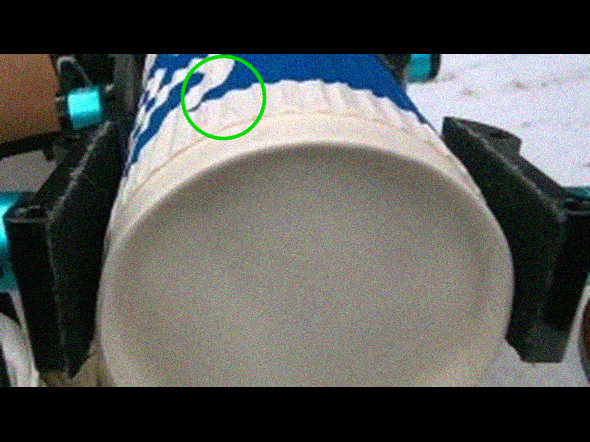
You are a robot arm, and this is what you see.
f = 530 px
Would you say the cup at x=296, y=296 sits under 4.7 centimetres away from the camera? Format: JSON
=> {"value": false}
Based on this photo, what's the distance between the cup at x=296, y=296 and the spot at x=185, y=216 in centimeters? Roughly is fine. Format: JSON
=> {"value_cm": 2}
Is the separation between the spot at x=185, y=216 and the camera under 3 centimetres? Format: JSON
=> {"value": false}
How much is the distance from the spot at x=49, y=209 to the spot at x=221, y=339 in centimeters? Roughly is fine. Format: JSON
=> {"value_cm": 3}
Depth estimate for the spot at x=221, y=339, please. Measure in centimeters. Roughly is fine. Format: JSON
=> {"value_cm": 8}
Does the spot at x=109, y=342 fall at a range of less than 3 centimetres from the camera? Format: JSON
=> {"value": false}
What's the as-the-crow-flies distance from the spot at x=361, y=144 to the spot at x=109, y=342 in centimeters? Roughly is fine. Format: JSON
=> {"value_cm": 5}
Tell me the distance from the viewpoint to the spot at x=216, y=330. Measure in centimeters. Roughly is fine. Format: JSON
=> {"value_cm": 8}
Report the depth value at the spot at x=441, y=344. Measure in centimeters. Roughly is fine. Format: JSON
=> {"value_cm": 8}
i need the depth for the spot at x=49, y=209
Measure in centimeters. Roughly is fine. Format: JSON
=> {"value_cm": 7}
